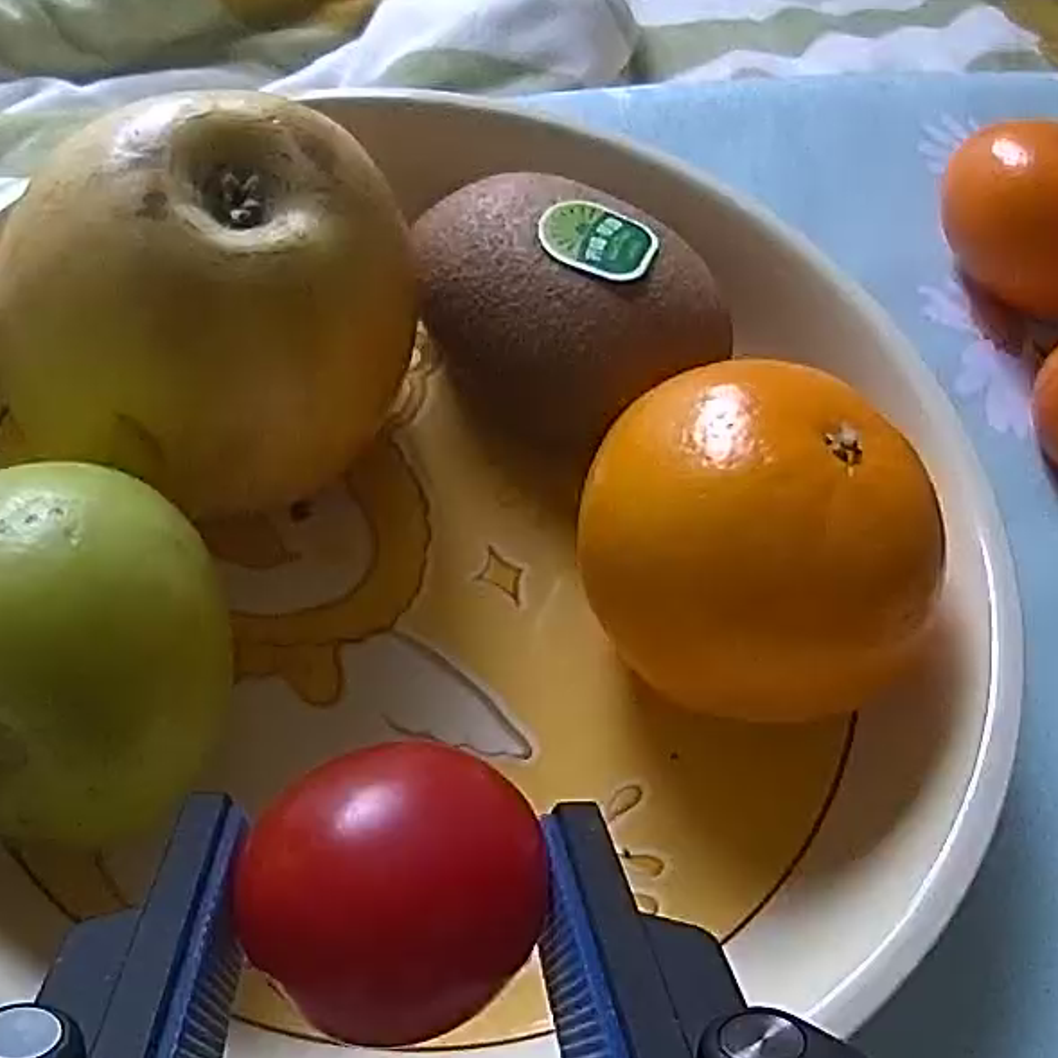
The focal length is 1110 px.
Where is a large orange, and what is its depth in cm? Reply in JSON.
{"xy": [757, 546], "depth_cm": 14.4}
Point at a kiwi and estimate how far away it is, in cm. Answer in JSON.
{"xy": [546, 352], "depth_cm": 18.4}
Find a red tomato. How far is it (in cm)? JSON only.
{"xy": [387, 888], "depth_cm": 10.0}
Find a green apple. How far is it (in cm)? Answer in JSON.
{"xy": [38, 669], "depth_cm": 12.8}
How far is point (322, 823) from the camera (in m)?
0.105
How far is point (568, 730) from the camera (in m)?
0.176
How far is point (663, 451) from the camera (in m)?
0.154
